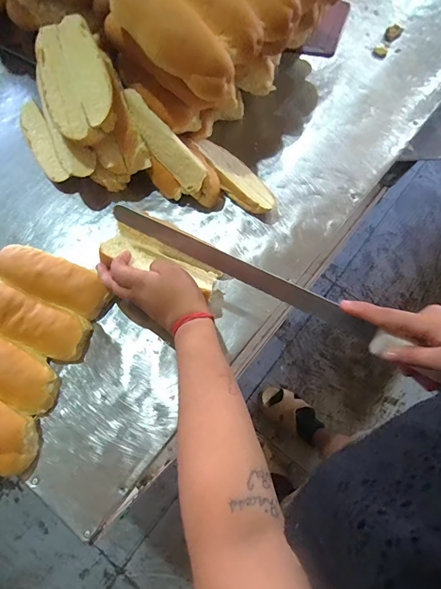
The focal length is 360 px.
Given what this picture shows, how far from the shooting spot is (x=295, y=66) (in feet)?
1.889

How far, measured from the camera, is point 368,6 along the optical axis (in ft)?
2.017

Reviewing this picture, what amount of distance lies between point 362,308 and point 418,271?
46.64 inches

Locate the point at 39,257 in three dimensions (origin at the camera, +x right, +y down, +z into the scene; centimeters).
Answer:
(-22.5, -4.5, 44.1)

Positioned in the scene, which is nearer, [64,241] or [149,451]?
[149,451]

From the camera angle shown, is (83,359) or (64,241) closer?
(83,359)

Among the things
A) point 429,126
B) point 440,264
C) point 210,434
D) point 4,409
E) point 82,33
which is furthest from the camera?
point 440,264

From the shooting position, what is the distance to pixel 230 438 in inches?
10.85

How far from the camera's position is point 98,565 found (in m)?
1.065

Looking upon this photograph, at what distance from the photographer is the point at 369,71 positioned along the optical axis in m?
0.572

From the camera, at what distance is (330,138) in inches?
20.93

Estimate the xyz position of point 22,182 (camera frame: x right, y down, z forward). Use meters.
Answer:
(-0.284, -0.158, 0.512)

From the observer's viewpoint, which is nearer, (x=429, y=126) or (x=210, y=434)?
(x=210, y=434)

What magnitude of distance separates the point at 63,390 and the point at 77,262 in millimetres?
168

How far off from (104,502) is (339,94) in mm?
631

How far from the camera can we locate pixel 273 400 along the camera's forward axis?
1.155m

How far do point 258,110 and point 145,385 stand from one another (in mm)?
456

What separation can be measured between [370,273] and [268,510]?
4.081 ft

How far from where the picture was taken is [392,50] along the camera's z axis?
0.581 metres

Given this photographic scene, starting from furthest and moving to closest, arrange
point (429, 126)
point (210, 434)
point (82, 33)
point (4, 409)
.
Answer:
point (429, 126)
point (82, 33)
point (4, 409)
point (210, 434)

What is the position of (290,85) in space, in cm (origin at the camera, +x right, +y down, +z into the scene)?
(10.4, -31.3, 56.3)

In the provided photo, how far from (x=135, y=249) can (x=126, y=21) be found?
0.793 feet

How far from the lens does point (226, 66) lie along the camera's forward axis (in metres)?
0.408
